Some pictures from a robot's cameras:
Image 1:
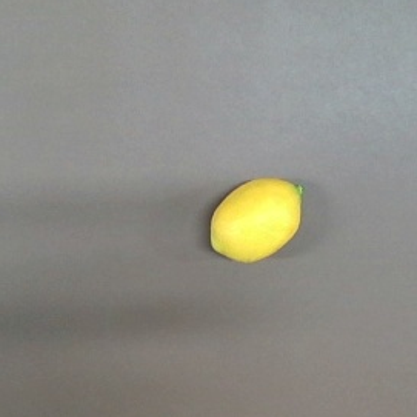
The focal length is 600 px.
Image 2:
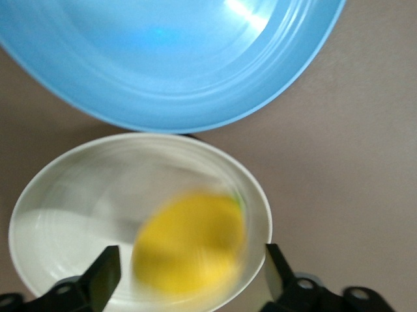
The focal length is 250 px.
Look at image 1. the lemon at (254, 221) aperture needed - 76 millimeters.
